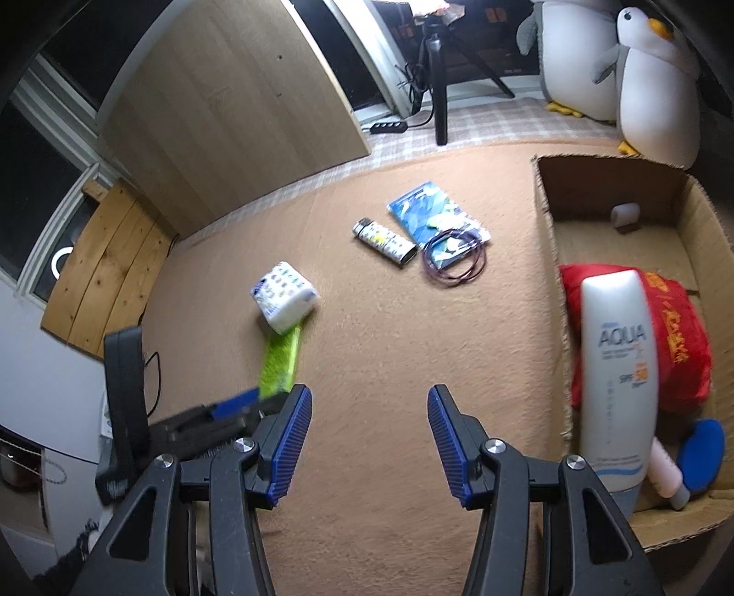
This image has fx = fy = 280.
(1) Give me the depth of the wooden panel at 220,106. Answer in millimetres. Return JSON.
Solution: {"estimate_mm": 324}
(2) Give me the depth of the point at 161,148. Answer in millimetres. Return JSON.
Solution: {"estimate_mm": 392}
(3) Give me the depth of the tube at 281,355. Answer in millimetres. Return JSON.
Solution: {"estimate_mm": 267}
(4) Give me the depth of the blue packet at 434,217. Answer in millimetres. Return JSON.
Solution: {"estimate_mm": 261}
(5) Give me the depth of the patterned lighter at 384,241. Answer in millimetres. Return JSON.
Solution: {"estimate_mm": 271}
